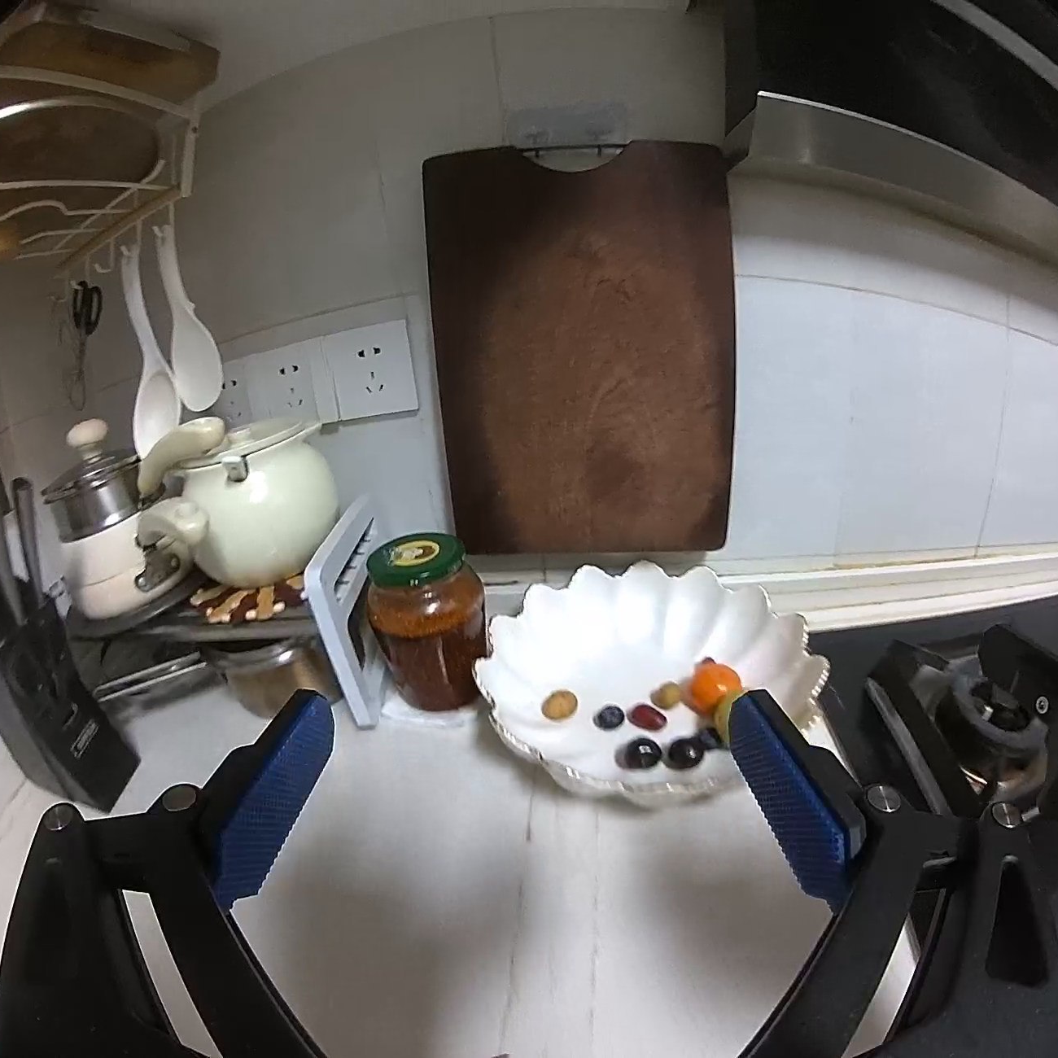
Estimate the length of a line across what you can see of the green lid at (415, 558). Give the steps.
Physical size ≈ 7.9 cm
Edges: (368, 573), (462, 545)
Size in the image = √((462 − 368)² + (573 − 545)²) = 98 px
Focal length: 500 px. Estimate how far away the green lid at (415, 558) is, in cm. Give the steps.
Depth = focal length × physical size / size in the image = 500 × 7.9 / 98 = 40.3 cm
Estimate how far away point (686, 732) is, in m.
0.376
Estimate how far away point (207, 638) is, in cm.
35.6
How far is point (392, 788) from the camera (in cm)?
36.0
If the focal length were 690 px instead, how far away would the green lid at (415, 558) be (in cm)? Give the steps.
Depth = focal length × physical size / size in the image = 690 × 7.9 / 98 = 55.6 cm
